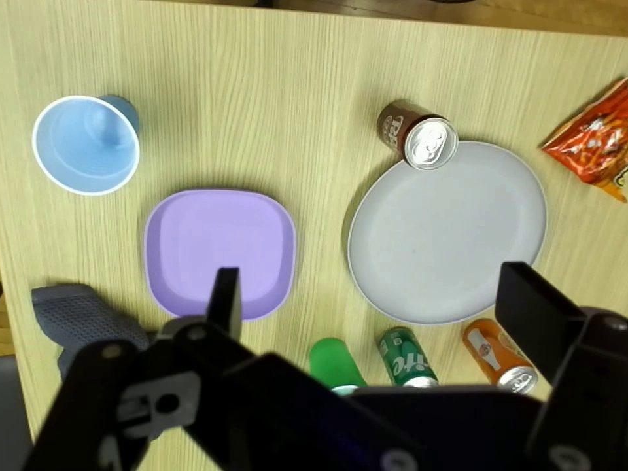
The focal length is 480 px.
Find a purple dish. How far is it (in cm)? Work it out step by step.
Pixel: (220, 242)
Endpoints: (143, 248), (295, 259)
Size in the image = sqrt((295 - 143)**2 + (259 - 248)**2) = 152 px
Real size ~ 18.9 cm
Depth = focal length * real size / size in the image = 480 * 18.9 / 152 = 59.7 cm
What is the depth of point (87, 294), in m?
0.61
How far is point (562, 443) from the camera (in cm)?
7.4
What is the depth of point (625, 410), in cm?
8.4
